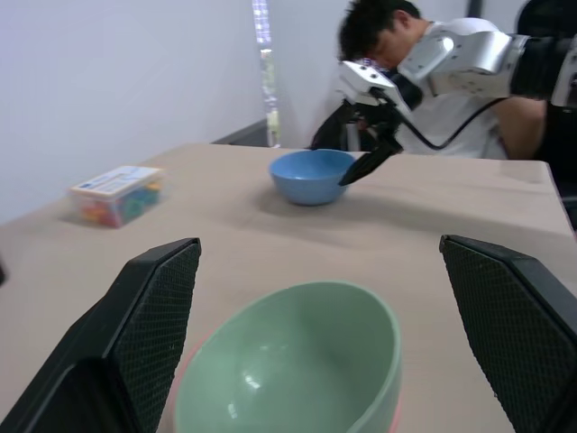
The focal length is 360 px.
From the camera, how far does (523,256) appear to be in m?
0.07

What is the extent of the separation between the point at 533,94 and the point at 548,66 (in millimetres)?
27

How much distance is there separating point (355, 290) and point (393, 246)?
19.5 centimetres

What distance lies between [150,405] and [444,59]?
0.41 meters

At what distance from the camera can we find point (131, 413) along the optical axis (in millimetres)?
61

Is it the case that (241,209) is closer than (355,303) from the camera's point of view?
No

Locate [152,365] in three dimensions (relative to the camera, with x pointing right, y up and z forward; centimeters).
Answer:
(-2.6, -2.9, 6.8)

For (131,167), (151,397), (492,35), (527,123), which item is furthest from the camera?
(527,123)

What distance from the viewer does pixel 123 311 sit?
6.2 centimetres

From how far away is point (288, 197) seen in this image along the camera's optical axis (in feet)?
1.70

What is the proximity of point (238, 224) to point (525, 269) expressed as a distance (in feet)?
1.44

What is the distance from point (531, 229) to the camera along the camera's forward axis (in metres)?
0.40

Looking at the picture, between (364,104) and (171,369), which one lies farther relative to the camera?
(364,104)

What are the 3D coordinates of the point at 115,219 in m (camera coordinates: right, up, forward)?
(-0.256, -0.001, 0.524)

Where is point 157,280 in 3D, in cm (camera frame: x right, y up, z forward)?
(-2.7, -1.3, 7.2)

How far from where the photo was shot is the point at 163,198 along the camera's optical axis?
0.60 metres

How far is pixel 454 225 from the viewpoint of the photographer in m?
0.43

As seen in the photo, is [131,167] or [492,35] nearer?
[492,35]

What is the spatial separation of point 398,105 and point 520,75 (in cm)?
11.5

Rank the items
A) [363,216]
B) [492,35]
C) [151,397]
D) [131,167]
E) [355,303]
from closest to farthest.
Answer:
[151,397] < [355,303] < [492,35] < [363,216] < [131,167]

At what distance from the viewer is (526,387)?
0.216 ft

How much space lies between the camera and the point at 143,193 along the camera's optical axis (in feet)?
1.85

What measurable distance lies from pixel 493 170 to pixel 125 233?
57.4 cm
